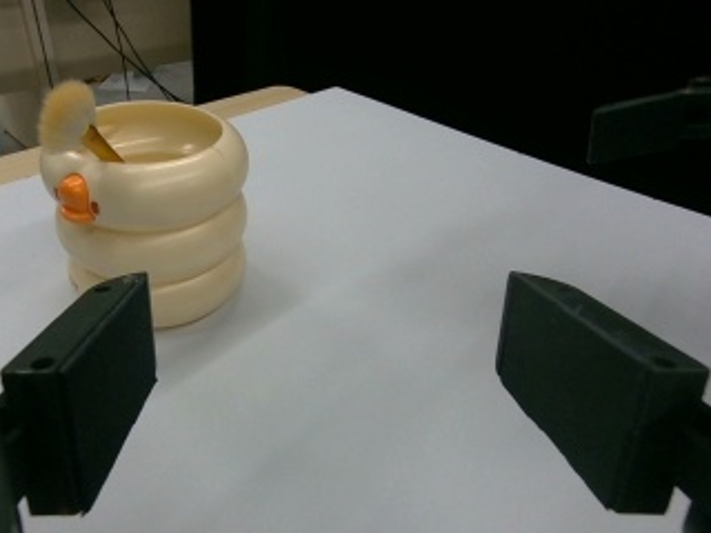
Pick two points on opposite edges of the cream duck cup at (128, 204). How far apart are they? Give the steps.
Actual size ≈ 9.2 cm
Edge pixels: (55, 201), (244, 209)
Size in pixels = √((244 − 55)² + (209 − 201)²) = 189 px
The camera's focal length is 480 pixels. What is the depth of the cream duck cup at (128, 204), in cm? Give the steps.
Distance = focal length × actual size / size in pixels = 480 × 9.2 / 189 = 23.4 cm
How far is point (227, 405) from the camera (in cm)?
23.1
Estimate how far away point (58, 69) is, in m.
1.527
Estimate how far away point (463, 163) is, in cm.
46.2
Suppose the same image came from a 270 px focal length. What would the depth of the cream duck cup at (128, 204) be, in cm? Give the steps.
Distance = focal length × actual size / size in pixels = 270 × 9.2 / 189 = 13.1 cm
